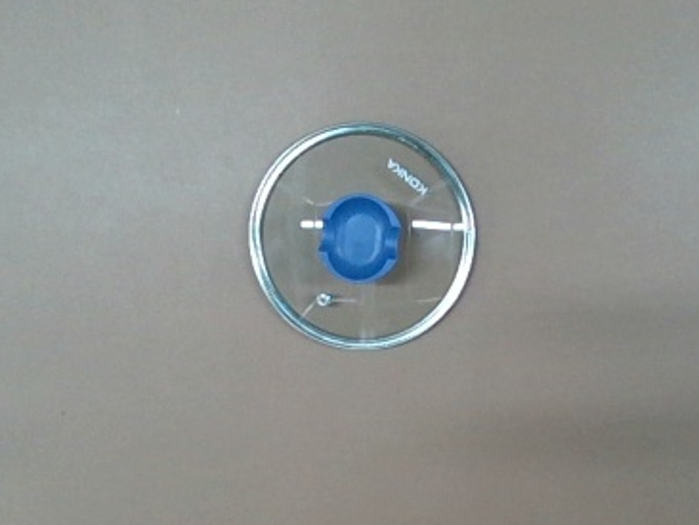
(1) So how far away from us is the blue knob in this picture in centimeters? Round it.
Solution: 51 cm.
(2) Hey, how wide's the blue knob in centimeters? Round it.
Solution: Somewhere near 5 cm.
